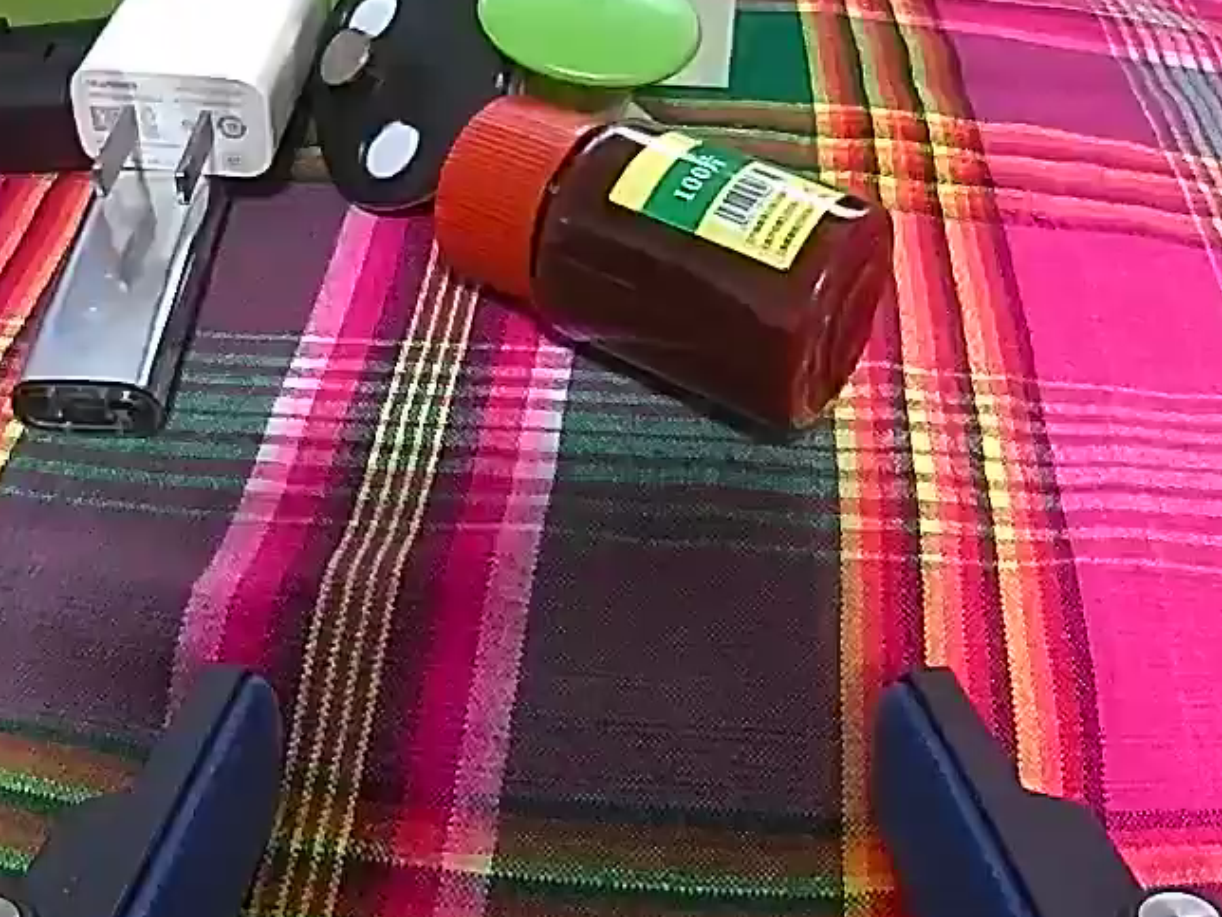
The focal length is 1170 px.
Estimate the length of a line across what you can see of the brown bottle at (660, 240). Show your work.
Physical size ≈ 3.0 cm
Edge pixels: (615, 358), (699, 140)
Apparent size = √((699 − 615)² + (358 − 140)²) = 234 px
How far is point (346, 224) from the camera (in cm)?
18.2
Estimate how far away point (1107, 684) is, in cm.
12.6
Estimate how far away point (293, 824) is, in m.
0.116
